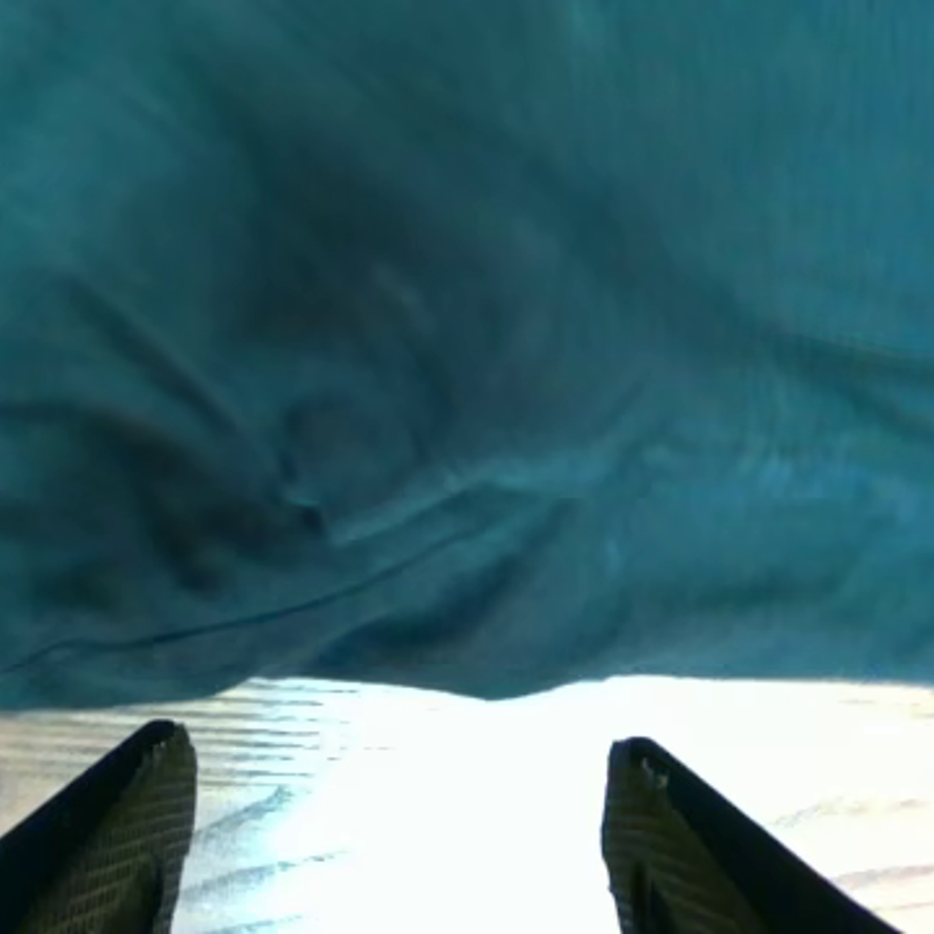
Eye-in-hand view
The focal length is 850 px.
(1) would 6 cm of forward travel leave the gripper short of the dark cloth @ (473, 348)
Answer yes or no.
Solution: yes
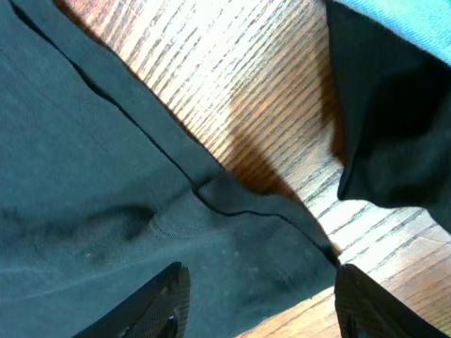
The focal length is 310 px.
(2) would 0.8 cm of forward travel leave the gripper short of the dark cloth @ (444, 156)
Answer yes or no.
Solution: yes
